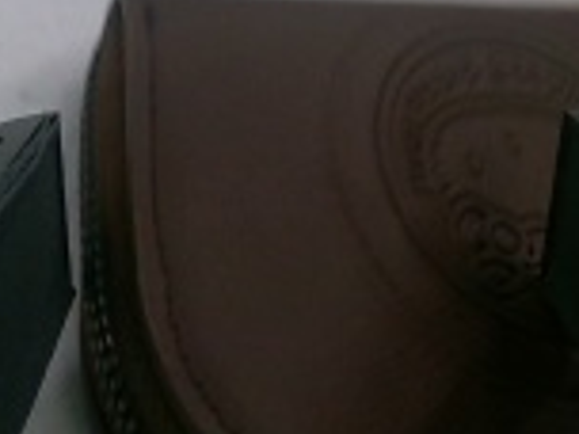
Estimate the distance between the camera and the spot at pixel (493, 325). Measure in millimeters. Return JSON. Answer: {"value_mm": 106}
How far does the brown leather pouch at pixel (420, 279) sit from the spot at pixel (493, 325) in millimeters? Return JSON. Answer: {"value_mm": 11}
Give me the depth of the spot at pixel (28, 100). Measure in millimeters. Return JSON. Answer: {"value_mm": 127}
